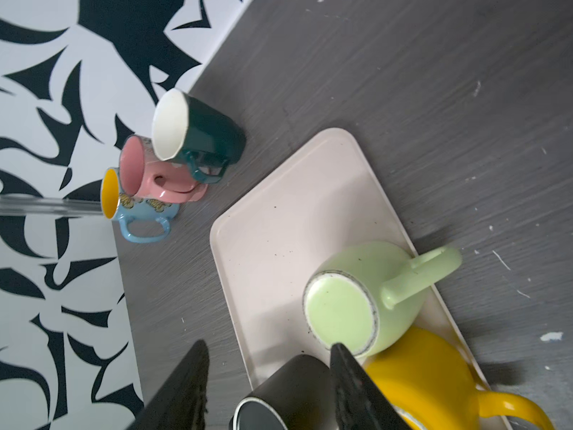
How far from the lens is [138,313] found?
56.6 centimetres

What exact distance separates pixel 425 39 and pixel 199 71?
1.325 feet

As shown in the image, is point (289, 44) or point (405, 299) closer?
point (405, 299)

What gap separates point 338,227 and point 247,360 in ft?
0.754

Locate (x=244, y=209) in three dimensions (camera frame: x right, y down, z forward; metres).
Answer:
(-0.068, -0.007, 0.369)

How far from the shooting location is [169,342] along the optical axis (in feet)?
1.586

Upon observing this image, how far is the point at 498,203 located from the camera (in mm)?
211

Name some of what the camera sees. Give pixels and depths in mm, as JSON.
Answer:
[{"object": "light green mug", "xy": [342, 313], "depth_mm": 172}, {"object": "beige tray", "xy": [294, 224], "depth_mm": 318}]

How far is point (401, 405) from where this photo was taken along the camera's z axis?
155 mm

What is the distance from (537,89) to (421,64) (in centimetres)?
8.8

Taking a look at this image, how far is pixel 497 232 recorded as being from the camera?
21.1 cm

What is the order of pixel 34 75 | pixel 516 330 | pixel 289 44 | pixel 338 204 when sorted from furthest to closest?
1. pixel 34 75
2. pixel 289 44
3. pixel 338 204
4. pixel 516 330

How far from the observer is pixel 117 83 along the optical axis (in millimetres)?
434

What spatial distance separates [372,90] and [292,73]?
118 millimetres

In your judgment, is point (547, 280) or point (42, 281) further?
point (42, 281)

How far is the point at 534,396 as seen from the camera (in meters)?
0.197

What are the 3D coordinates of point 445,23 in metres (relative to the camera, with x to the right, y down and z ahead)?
(0.145, -0.164, 0.235)

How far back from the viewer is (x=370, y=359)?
0.624 ft
